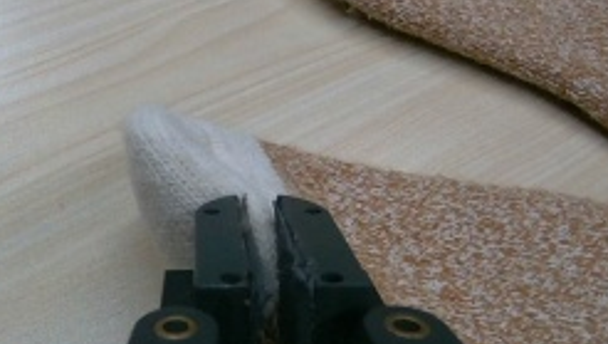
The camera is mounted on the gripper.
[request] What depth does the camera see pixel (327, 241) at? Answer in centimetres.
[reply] 9.0 cm
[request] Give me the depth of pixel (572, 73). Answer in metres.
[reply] 0.221 m
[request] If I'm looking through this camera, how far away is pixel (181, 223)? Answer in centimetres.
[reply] 11.4 cm
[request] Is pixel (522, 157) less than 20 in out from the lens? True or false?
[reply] true
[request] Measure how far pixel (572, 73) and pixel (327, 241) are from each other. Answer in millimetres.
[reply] 168 mm
